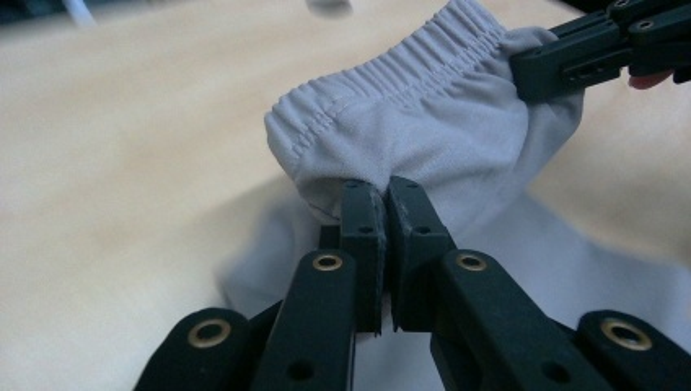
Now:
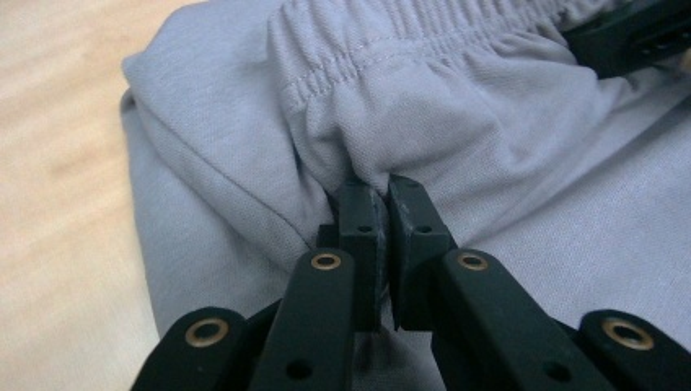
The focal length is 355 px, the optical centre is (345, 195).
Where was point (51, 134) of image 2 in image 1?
[93, 211]
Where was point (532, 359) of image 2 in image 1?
on the gripper
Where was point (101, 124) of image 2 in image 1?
[128, 206]
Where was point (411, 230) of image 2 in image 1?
on the gripper
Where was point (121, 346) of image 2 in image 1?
[140, 352]
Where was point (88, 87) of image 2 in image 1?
[120, 178]
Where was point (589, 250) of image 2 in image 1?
hidden
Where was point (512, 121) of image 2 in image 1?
hidden
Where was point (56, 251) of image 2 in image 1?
[97, 292]
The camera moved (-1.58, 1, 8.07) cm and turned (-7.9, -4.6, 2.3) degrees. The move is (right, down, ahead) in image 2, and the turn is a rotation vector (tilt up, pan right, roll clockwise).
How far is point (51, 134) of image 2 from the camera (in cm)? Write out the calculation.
Same point in image 1: (93, 211)
Lens distortion: small
Corrected for the turn = (93, 211) rotated by (7.9, 4.6, -2.3) degrees = (133, 171)
Shift in x = 133 - 51 = 82 px
Pixels from centre = 133 - 345 = -212 px
Depth = (focal length × move right - pixels from centre × move ahead) / shift = (355 × (-1.58) - (-212) × 8.07) / 82 = (-560.9 - (-1710.84)) / 82 = 1149.94 / 82 = 14.0 cm
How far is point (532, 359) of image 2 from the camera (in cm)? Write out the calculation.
Same point in image 1: it moves with the camera, so can't triangulate
Estimated depth ≈ 4.8 cm
